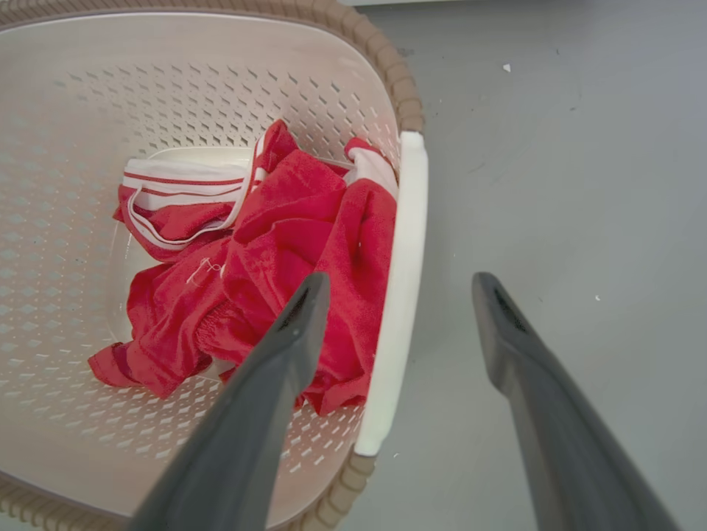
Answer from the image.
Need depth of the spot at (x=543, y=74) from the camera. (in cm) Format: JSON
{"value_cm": 29.4}
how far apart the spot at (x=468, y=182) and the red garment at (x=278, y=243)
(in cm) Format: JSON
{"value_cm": 17.7}
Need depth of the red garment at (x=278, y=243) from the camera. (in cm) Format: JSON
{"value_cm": 21.2}
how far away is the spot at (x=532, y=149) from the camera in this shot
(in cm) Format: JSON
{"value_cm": 29.2}
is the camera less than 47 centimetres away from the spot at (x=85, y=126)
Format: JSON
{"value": true}
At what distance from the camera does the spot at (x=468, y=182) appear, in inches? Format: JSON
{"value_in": 11.9}
